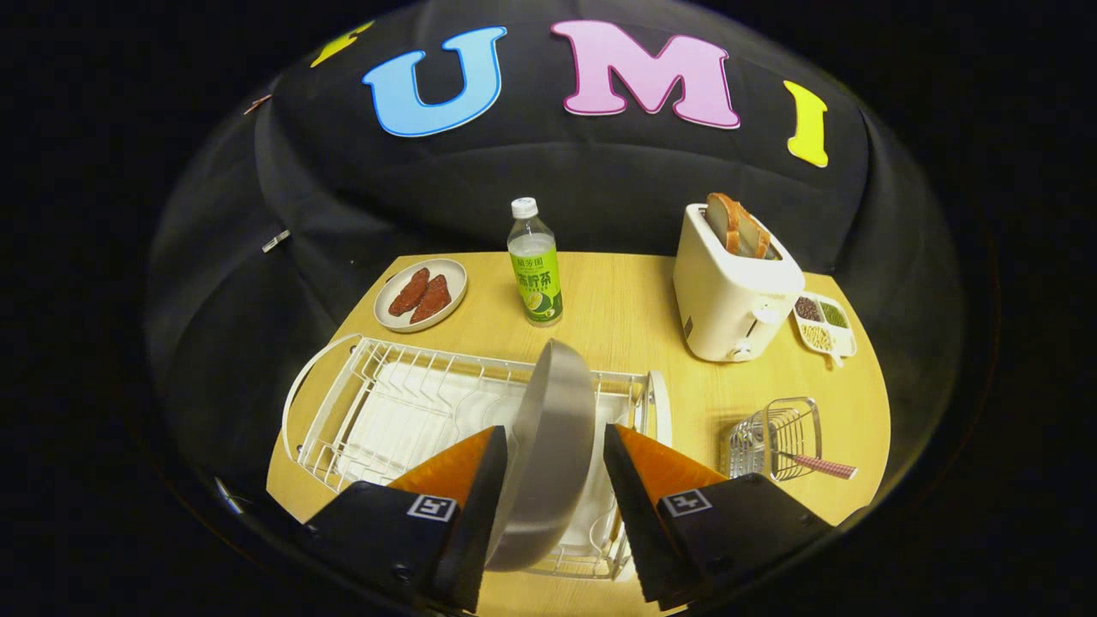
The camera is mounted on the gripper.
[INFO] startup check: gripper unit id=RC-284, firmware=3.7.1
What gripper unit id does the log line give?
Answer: The gripper unit id in the log line is RC-284.
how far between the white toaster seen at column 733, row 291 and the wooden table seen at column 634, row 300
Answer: 21.6 centimetres.
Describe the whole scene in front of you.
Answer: My gripper is holding a grey, bowl-like dish over a white wire dish rack on a light wooden table. Around it are a plate with two reddish-brown pieces of food, a green-labelled bottle, a white toaster with bread, a small divided dish and a wire basket. Behind the table hangs a black cloth with large colourful letters on it.
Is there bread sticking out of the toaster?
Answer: Yes, slices of bread are sticking out of the top of the toaster.
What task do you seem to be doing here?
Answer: Handling a dish at a drying rack
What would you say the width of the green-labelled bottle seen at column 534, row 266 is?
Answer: 5.6 centimetres.
